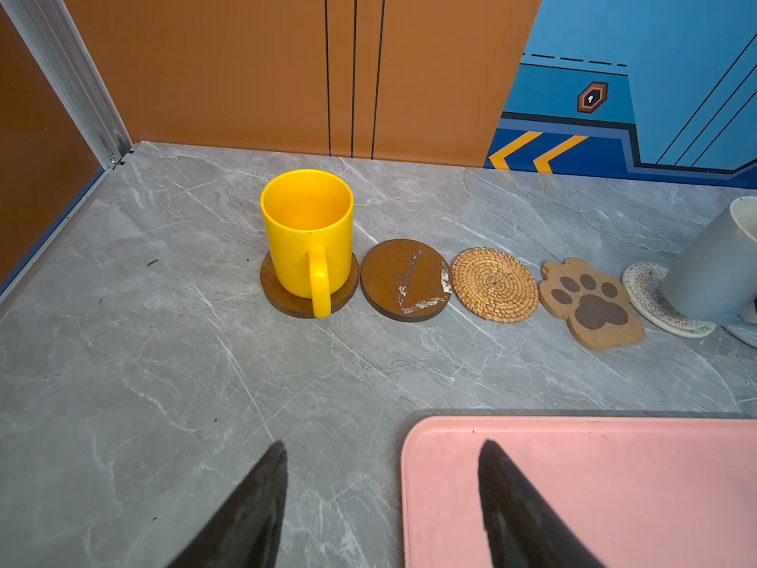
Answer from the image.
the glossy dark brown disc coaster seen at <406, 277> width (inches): 4
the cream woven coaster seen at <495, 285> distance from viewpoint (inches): 15
